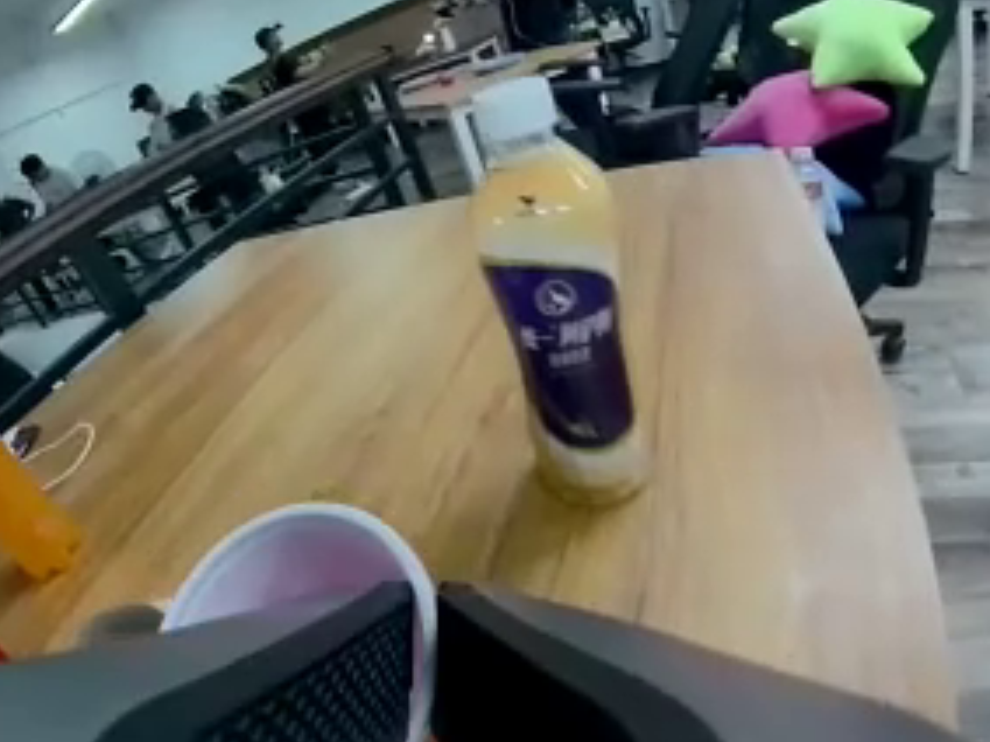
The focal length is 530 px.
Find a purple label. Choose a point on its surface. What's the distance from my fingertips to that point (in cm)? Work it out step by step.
Where the fingertips would meet: pixel (398, 591), depth ≈ 10.7 cm
Purple label: pixel (557, 316), depth ≈ 21.6 cm
Ahead = object depth − fingertip depth = 21.6 − 10.7 = 10.9 cm
Right of the fingertips ≈ 5.9 cm
Down from the fingertips ≈ -6.4 cm
Distance = √(ahead² + right² + down²) = √(10.9² + 5.9² + (-6.4)²) = 13.9 cm
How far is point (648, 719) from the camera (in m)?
0.07
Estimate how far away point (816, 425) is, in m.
0.27
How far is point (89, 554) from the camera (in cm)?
39.3
